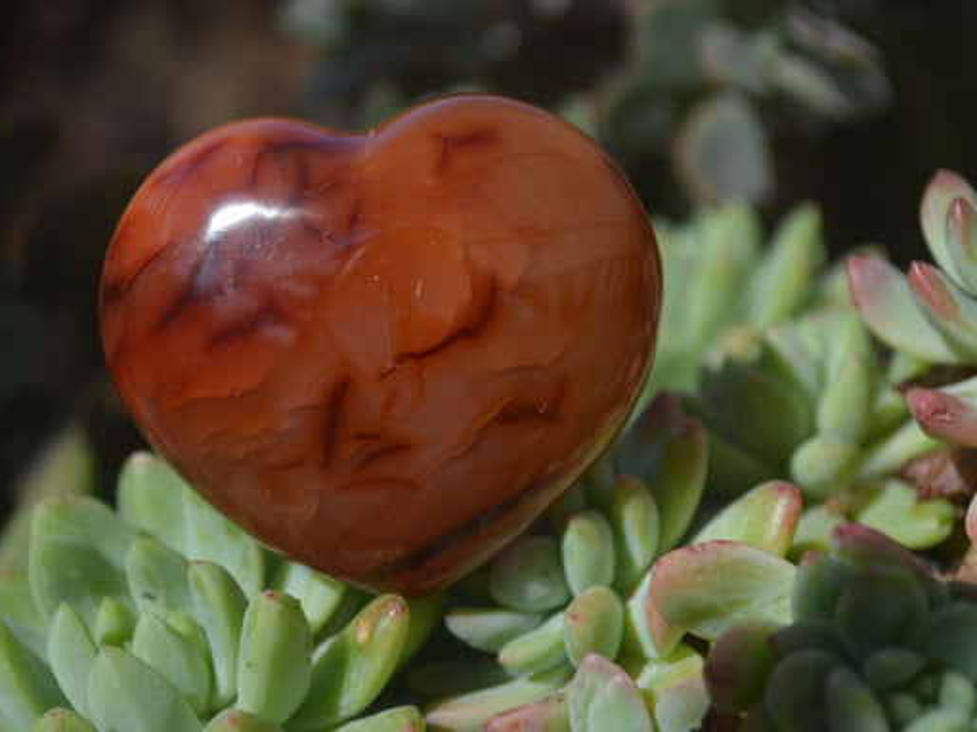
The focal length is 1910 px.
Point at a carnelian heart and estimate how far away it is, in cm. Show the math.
Location: (383, 329)
Edges: (108, 352), (658, 302)
Size in pixels = √((658 - 108)² + (352 - 302)²) = 552 px
Physical size ≈ 5.9 cm
Distance = focal length × physical size / size in pixels = 1910 × 5.9 / 552 = 20.4 cm
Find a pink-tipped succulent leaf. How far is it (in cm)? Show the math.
Location: (893, 308)
Edges: (849, 257), (941, 362)
Size in pixels = √((941 - 849)² + (362 - 257)²) = 140 px
Physical size ≈ 1.7 cm
Distance = focal length × physical size / size in pixels = 1910 × 1.7 / 140 = 23.2 cm
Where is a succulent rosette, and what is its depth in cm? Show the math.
Location: (788, 377)
Edges: (689, 220), (911, 545)
Size in pixels = √((911 - 689)² + (545 - 220)²) = 394 px
Physical size ≈ 5.0 cm
Distance = focal length × physical size / size in pixels = 1910 × 5.0 / 394 = 24.2 cm
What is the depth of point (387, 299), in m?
0.200
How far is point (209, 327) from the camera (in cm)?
20.1
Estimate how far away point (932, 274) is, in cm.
21.4
